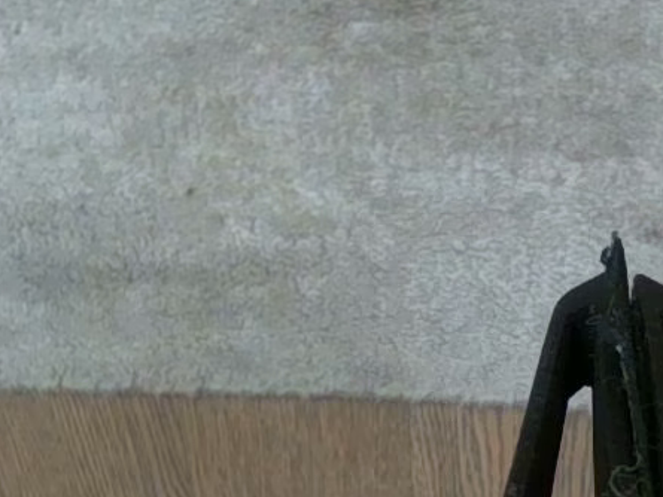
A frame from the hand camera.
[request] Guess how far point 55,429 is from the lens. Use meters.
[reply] about 0.568 m
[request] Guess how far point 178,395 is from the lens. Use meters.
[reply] about 0.542 m
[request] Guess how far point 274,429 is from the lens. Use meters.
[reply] about 0.537 m
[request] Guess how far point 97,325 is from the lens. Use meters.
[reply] about 0.534 m
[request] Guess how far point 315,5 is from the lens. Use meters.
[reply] about 0.466 m
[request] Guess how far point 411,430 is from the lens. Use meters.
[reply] about 0.520 m
